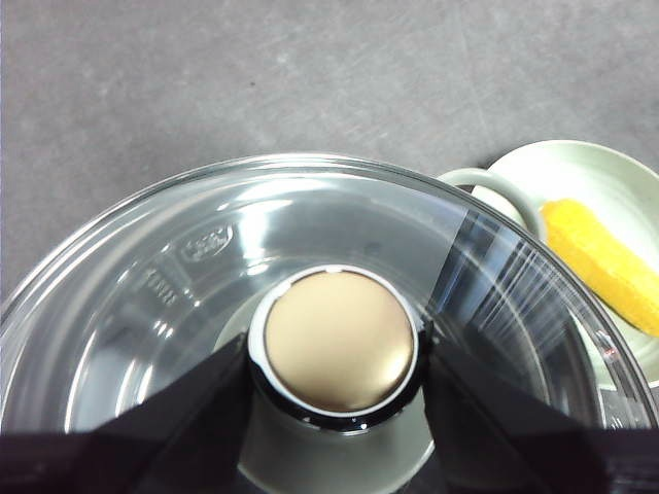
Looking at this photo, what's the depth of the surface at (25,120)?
15.2 inches
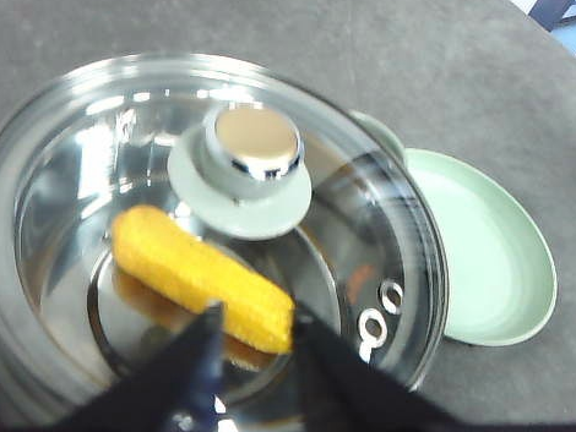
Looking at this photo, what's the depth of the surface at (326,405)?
3.9 inches
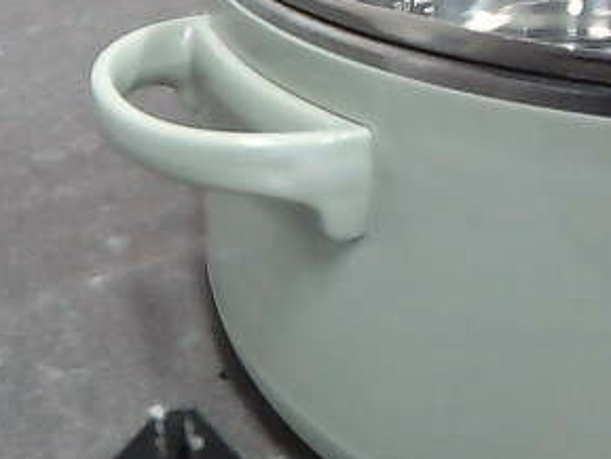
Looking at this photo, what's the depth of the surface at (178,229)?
14.8 inches
